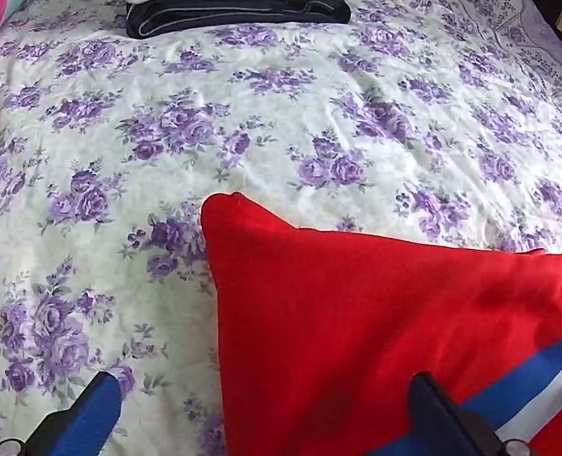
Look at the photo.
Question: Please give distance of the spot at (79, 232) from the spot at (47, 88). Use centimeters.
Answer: I'd say 18.7 cm.

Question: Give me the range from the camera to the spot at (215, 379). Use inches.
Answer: Roughly 5.8 in.

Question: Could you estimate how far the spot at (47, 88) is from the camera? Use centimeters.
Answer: 26.0 cm from the camera.

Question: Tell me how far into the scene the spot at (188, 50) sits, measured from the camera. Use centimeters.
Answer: It's about 30.0 cm away.

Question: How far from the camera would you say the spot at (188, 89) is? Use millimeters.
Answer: I'd estimate 262 mm.

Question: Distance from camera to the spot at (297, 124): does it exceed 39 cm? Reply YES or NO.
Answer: NO.

